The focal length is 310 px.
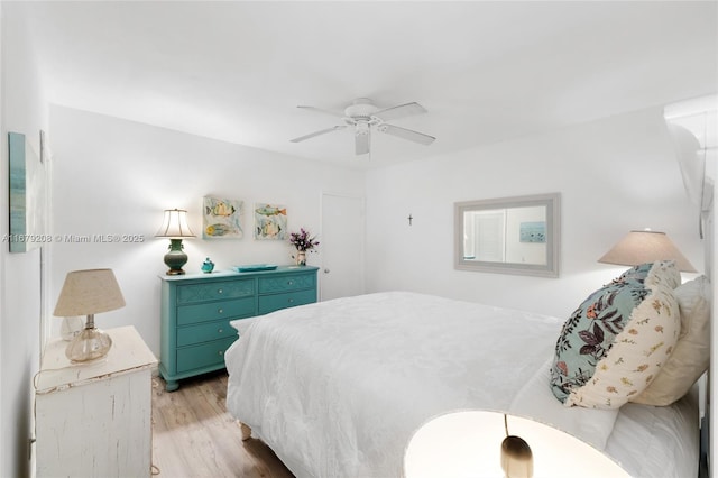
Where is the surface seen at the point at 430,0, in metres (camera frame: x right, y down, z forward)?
(0.32, -1.09, 1.41)

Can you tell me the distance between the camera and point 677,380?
0.91 m

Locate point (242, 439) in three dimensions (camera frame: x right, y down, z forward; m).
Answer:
(-0.78, 1.34, 2.07)

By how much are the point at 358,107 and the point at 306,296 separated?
2238 millimetres

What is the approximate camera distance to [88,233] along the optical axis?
2.71 m

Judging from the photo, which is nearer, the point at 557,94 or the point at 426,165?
the point at 557,94

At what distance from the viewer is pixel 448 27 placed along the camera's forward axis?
1592 mm

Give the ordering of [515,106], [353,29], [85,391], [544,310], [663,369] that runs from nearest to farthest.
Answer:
1. [663,369]
2. [85,391]
3. [353,29]
4. [515,106]
5. [544,310]

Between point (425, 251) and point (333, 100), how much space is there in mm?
2437

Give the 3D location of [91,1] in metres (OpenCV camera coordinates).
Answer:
(-1.25, -1.11, 1.45)

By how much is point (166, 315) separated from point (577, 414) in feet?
10.2

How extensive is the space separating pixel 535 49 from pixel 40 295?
11.3ft

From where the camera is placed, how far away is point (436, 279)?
13.2 ft

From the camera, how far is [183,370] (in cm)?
281

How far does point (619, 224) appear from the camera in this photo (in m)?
2.69

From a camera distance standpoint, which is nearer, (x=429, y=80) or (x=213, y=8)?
(x=213, y=8)

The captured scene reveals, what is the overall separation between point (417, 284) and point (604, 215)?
86.5 inches

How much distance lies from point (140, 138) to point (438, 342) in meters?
3.21

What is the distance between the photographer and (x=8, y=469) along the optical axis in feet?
3.39

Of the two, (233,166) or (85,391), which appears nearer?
(85,391)

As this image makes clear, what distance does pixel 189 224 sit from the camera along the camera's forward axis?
3.21 m

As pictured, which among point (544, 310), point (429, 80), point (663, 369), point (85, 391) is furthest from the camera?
point (544, 310)

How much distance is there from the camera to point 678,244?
2.40 metres
